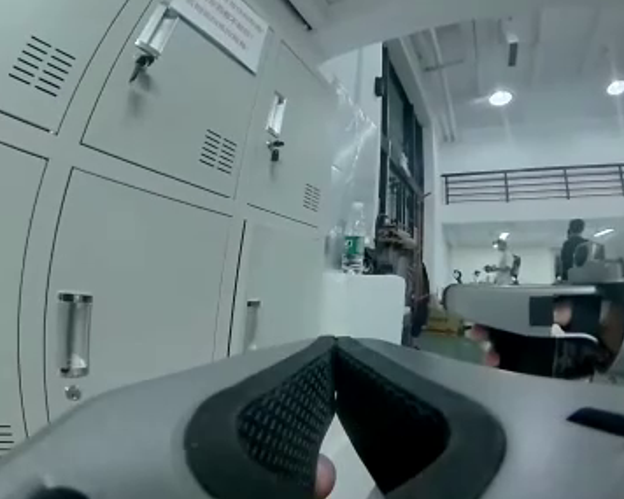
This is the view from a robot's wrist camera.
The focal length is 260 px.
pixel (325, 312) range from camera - 731 mm.
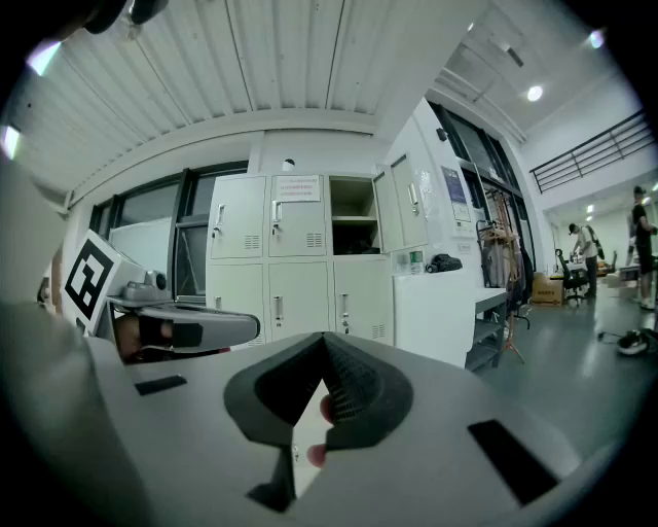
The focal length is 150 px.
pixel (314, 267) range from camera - 701 mm.
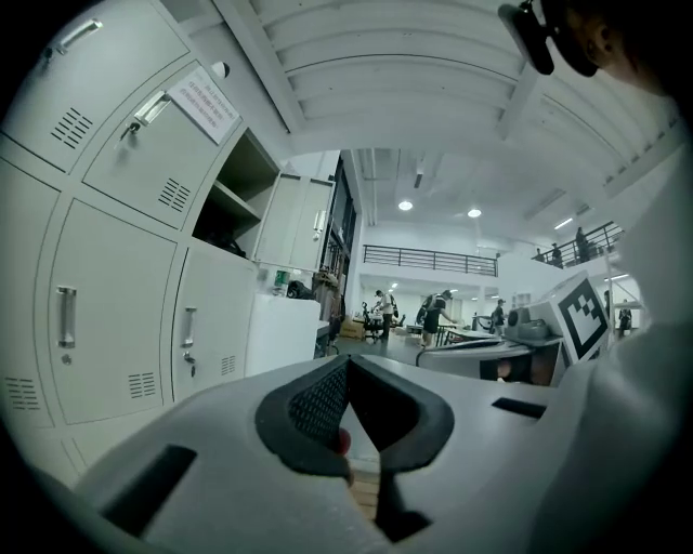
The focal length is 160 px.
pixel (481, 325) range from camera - 4566 mm.
